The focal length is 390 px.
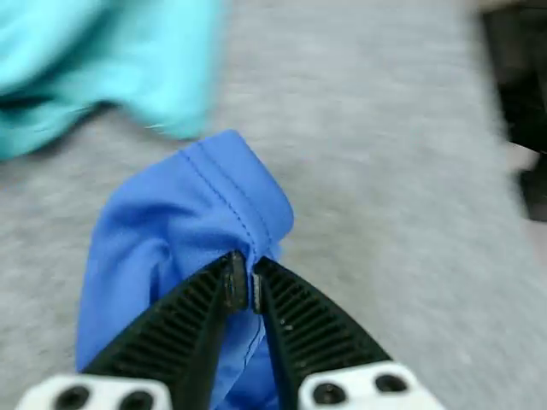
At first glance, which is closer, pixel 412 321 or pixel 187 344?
pixel 187 344

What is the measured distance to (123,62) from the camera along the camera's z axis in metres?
0.209

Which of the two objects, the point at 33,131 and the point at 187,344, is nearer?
the point at 187,344

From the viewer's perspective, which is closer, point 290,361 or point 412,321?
point 290,361

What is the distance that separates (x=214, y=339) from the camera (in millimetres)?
102

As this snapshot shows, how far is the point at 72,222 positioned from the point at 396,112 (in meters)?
0.219

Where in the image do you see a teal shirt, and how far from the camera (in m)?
(102, 60), 0.206 m

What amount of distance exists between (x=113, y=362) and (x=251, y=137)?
6.95 inches

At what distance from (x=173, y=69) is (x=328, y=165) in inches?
4.52

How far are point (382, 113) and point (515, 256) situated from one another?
0.578 ft

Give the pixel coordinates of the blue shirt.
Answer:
[184, 226]

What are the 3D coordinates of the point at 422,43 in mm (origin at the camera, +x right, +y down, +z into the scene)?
(113, -112, 279)

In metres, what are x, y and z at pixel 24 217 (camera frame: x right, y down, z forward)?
(-0.120, 0.009, 0.196)

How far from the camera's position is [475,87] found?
29.6cm

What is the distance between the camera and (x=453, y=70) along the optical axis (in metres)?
0.287

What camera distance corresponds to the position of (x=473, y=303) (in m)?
0.315

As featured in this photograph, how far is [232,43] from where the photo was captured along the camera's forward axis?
23.2 centimetres

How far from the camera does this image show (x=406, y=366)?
29.4 centimetres

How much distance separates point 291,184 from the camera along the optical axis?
0.254m
